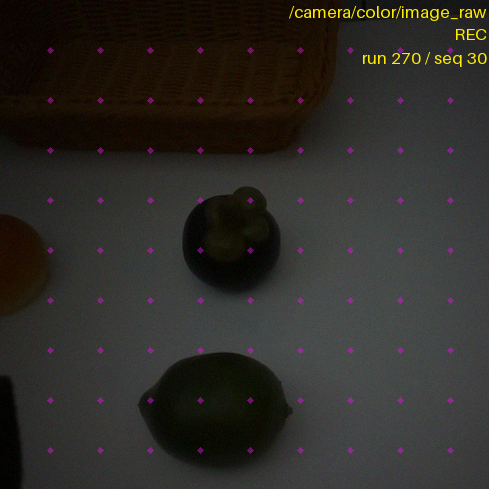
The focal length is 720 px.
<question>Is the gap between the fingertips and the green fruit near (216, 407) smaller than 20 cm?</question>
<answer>No.</answer>
